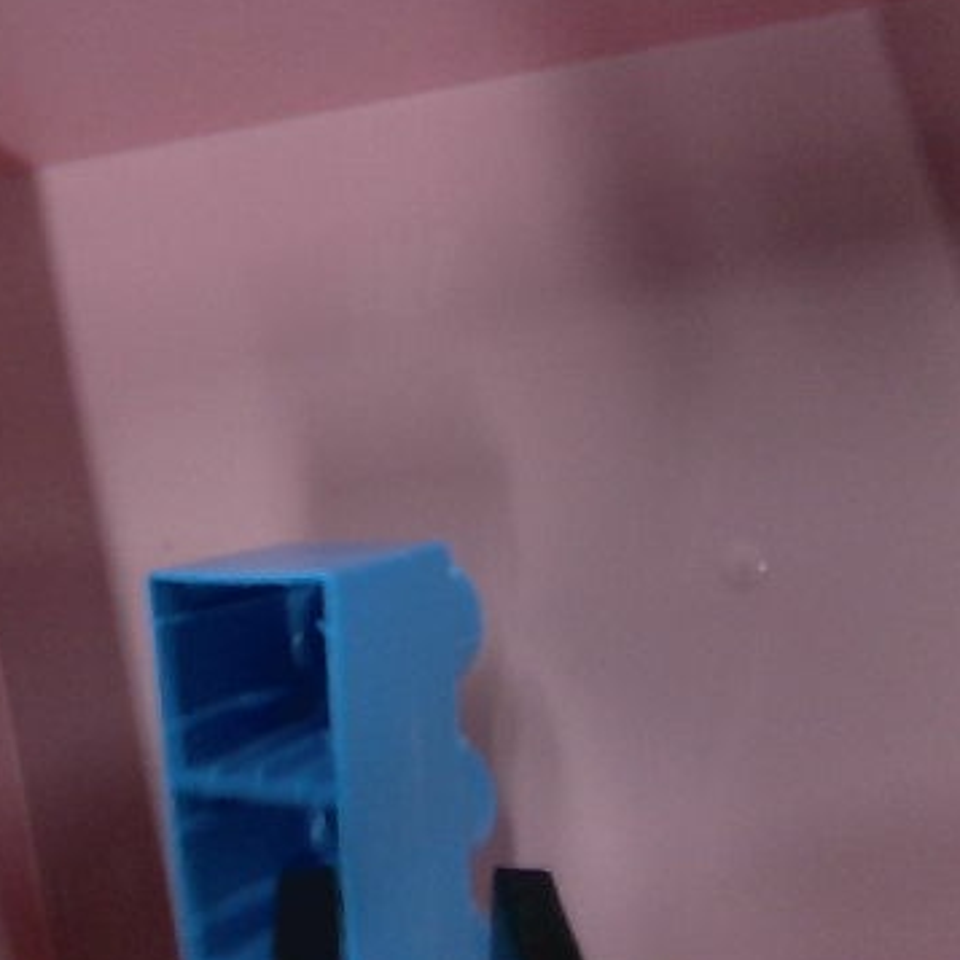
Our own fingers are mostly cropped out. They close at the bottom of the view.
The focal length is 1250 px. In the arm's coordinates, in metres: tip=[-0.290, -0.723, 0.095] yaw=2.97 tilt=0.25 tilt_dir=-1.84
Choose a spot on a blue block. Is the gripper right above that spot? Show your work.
Blue block: at (340, 834)
Going straight down, the gripper lands at: (415, 899)
Error right in the picture ≈ -0.011 m
Error up in the picture ≈ 0.011 m
Picture right, in the arm's axes = (cos(yaw), sin(yaw)) = (cos(2.97), sin(2.97)) = (-0.985, 0.171)
Picture up, in the arm's axes = (-sin(yaw), cos(yaw)) = (-0.171, -0.985)
Move = error right · picture right + error up · picture up = -0.011 · (-0.985, 0.171) + 0.011 · (-0.171, -0.985) = (0.009, -0.013) m
Target = tip + move = (-0.290, -0.723) + (0.009, -0.013) = (-0.281, -0.736) m
Distance to move = √(0.009² + (-0.013)²) = 0.016 m
Lined up (within 0.02 m)? 0.016 < 0.02, so yes
